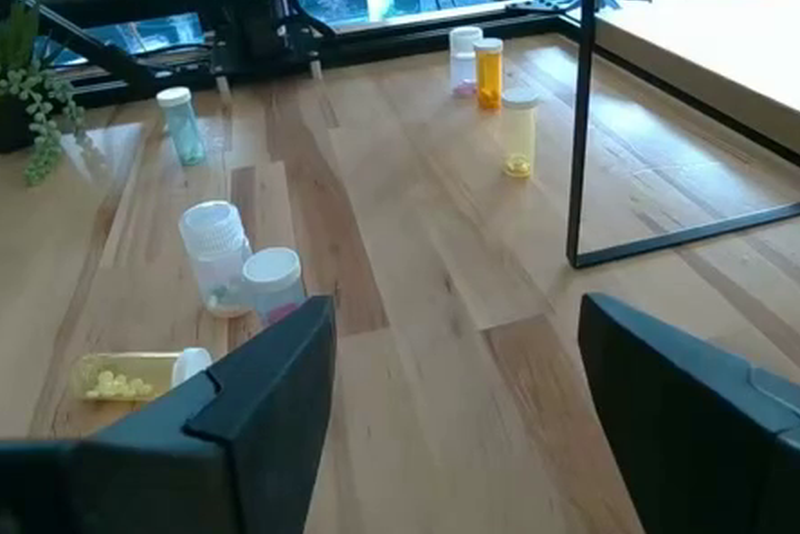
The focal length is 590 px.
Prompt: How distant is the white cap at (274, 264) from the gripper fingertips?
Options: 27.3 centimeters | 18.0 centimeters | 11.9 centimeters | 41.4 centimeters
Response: 18.0 centimeters

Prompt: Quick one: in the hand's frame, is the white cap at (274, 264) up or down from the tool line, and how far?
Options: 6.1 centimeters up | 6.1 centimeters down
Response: 6.1 centimeters down

